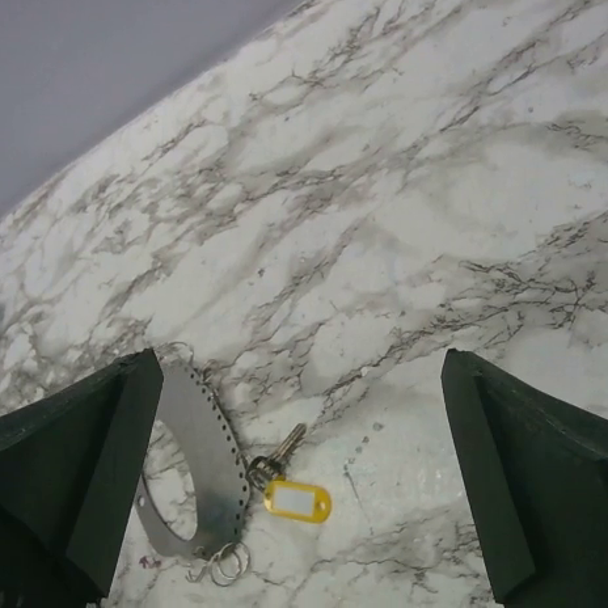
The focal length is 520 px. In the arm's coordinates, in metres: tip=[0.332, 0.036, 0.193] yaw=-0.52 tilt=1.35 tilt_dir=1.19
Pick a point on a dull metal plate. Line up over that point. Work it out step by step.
Dull metal plate: pixel (188, 408)
Where the gripper would land: (487, 445)
Error right in the picture ≈ -0.231 m
Error up in the picture ≈ 0.051 m
Picture right, in the arm's axes = (cos(yaw), sin(yaw)) = (cos(-0.52), sin(-0.52)) = (0.868, -0.497)
Picture up, in the arm's axes = (-sin(yaw), cos(yaw)) = (0.497, 0.868)
Move = error right × picture right + error up × picture up = -0.231 × (0.868, -0.497) + 0.051 × (0.497, 0.868) = (-0.175, 0.159) m
Target = tip + move = (0.332, 0.036) + (-0.175, 0.159) = (0.157, 0.195) m
Length of the move = √((-0.175)² + 0.159²) = 0.236 m
Lined up already (within 0.02 m)? 0.236 ≥ 0.02, so no
